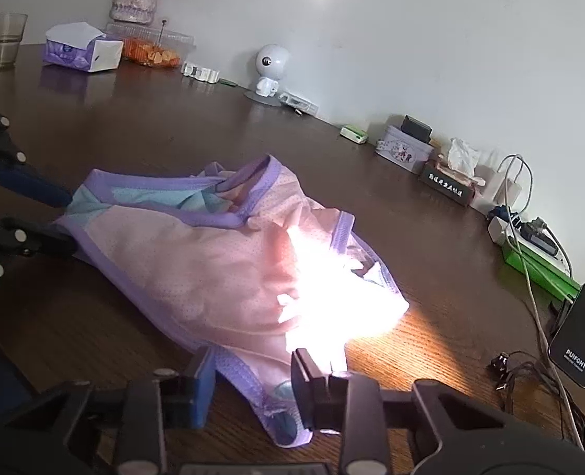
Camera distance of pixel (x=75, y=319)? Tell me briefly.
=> 18.2cm, roughly.
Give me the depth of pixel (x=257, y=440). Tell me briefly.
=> It's about 16.4cm away.
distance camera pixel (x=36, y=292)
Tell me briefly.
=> That's 18.5cm.
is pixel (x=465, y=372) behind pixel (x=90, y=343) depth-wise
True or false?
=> True.
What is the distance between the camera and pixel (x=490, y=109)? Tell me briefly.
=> 73.9cm.
